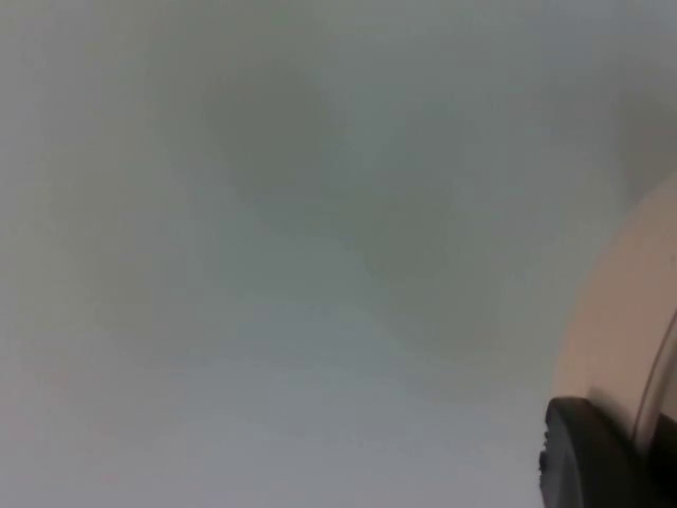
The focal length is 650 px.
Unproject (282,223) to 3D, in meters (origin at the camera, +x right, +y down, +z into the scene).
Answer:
(-0.025, -0.018, 0.274)

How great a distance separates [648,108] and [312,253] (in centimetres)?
14.4

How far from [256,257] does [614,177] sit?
0.148 meters

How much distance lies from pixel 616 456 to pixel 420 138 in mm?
187

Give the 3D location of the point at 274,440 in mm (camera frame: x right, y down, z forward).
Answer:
(-30, 76, 283)

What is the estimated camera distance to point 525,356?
0.267 metres

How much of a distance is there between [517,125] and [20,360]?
0.238 metres

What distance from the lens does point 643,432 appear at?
0.103 m

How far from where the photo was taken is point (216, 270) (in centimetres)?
28.0

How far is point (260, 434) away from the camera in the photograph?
28.3cm

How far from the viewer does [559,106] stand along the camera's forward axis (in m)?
0.258

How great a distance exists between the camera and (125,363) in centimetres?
28.8

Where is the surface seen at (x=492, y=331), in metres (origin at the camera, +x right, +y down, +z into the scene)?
(0.062, 0.027, 0.268)

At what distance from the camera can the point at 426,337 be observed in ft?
0.890

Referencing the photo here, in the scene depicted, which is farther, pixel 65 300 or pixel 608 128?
pixel 65 300

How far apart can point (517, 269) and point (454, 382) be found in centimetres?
5.4

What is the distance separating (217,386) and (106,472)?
6.5 cm

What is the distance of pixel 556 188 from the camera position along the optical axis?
0.260 m

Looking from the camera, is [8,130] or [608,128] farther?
[8,130]

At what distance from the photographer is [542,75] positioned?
258 millimetres
